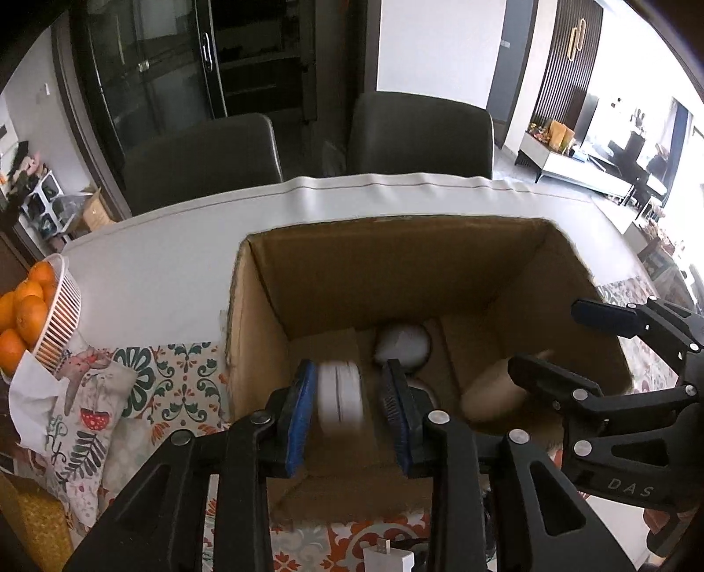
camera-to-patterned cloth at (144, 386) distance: 239 mm
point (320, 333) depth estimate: 268 mm
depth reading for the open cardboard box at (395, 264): 196 mm
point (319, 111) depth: 1190 mm
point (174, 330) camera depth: 282 mm
